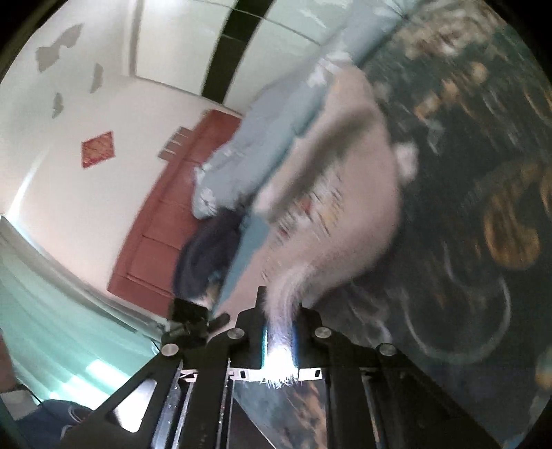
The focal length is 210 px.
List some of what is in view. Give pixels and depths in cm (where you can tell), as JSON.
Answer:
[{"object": "dark garment", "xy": [204, 252], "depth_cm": 77.3}, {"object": "red-brown wooden panel", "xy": [165, 221], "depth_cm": 126.2}, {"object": "pale blue flowered quilt", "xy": [262, 138]}, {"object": "dark patterned bedspread", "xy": [465, 173]}]

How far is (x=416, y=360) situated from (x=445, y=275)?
0.051 m

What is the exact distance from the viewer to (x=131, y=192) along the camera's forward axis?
1.300m

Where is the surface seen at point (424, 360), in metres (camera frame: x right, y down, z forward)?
(0.083, 0.069, 0.080)

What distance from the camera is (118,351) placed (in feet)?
3.197

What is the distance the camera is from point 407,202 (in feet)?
0.457

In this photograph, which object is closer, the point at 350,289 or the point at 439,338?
the point at 439,338

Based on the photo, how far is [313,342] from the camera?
7.8cm

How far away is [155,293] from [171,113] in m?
1.621

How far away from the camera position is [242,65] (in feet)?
4.543

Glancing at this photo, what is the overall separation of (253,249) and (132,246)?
103.8 cm

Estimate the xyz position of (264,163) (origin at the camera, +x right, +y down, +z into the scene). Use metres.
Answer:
(-0.039, -0.272, 0.759)

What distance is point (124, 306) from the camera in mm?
1066

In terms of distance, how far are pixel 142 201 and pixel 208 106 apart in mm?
1197

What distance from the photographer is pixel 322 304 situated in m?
0.193

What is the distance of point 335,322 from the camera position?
6.43 inches

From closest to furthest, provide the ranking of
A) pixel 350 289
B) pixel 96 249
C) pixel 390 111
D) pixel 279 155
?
pixel 350 289 < pixel 390 111 < pixel 279 155 < pixel 96 249

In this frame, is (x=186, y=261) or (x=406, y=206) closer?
(x=406, y=206)
